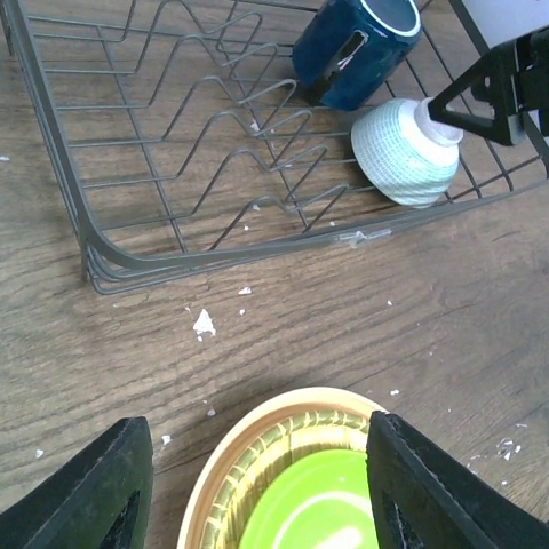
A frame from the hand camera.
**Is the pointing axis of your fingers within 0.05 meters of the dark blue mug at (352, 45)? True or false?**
false

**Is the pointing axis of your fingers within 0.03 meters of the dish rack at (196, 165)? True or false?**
false

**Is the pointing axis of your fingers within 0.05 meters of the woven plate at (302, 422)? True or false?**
false

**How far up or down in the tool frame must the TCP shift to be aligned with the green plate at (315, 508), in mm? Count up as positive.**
-155

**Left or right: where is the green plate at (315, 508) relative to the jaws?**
right

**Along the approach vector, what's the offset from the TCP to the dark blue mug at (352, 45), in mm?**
334

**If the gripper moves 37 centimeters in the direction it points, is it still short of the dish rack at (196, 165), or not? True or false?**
false

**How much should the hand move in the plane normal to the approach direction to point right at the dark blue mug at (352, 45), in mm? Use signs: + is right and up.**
(76, 91)

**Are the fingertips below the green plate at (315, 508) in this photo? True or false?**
false

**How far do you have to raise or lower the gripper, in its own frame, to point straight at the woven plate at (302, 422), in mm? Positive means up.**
-128

